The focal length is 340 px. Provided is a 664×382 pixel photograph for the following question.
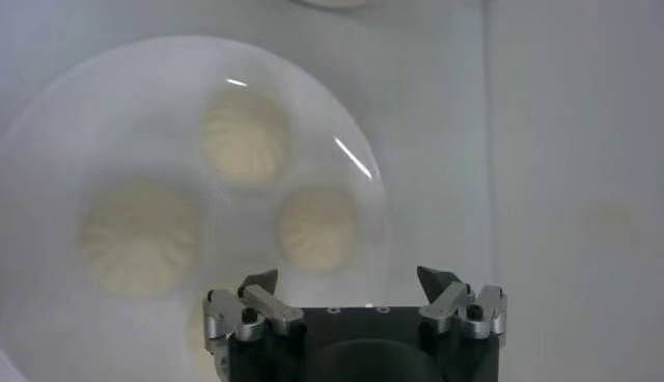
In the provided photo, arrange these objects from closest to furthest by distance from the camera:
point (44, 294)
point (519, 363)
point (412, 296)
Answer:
point (44, 294), point (412, 296), point (519, 363)

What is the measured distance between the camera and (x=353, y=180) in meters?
0.353

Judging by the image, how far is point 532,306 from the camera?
431mm

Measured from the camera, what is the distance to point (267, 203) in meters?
0.319

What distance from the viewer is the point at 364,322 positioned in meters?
0.155

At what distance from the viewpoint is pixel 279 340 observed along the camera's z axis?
0.474 ft

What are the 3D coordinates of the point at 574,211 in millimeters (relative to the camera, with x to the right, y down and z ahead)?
(281, 16, 397)

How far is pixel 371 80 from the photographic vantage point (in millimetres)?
401

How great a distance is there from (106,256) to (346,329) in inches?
7.69

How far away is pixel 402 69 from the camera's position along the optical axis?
42.7 centimetres

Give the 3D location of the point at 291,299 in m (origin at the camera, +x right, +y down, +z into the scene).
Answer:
(-0.041, 0.095, 0.320)

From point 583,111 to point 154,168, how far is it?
0.457m

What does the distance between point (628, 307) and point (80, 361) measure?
1.616 ft

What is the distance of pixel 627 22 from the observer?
14.35 inches

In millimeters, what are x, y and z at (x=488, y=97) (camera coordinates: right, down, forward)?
(228, -149, 505)

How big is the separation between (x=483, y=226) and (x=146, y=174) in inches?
16.34

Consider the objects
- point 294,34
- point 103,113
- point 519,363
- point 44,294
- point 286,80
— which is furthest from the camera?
point 519,363

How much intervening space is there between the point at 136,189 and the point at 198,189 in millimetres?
46

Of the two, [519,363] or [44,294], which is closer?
[44,294]

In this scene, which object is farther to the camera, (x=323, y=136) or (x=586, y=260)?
(x=586, y=260)

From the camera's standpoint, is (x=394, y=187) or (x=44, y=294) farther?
(x=394, y=187)

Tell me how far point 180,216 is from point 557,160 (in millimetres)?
428

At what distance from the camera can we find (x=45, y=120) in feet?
0.748
